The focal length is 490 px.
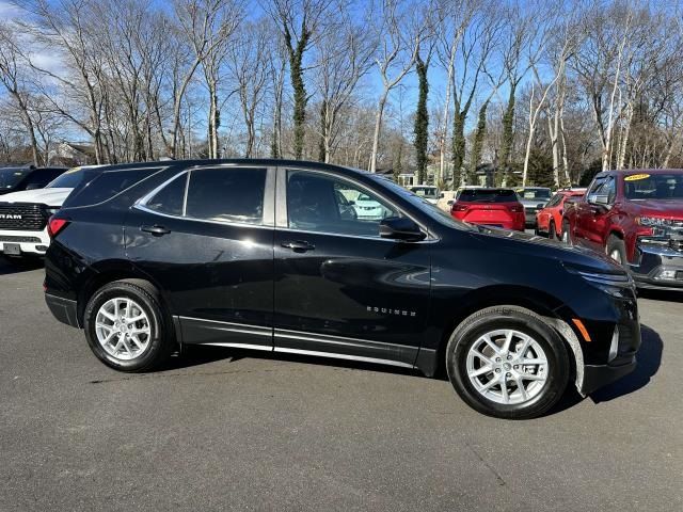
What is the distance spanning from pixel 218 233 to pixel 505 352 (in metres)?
2.33

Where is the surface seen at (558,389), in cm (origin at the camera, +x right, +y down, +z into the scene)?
(148, 91, 336)

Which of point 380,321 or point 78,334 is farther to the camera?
point 78,334

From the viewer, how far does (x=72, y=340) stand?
16.1ft

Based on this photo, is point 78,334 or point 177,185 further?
point 78,334

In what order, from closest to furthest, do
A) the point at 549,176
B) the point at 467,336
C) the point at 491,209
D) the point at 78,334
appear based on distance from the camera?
the point at 467,336 → the point at 78,334 → the point at 491,209 → the point at 549,176

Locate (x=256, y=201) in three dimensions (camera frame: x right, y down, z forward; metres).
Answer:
(-0.68, -0.44, 3.95)

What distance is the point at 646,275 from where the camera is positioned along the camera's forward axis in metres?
6.42

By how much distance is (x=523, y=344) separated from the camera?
342cm

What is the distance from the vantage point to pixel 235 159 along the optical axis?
13.6 ft

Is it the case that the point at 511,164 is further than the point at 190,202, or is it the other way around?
the point at 511,164

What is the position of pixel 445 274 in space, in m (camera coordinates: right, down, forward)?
(0.74, 0.13, 3.48)

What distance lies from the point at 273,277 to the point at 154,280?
41.1 inches

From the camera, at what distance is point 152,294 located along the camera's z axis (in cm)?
402

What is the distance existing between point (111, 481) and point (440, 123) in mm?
46880

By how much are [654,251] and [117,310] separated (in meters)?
6.32

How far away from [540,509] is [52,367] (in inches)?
154

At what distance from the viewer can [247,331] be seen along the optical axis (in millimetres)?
3891

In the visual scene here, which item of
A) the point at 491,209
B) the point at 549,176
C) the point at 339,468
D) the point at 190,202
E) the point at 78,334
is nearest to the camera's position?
the point at 339,468

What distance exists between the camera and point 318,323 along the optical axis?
147 inches

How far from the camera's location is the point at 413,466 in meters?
2.87

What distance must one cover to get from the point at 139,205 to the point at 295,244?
4.80 ft

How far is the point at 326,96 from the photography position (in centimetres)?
3869
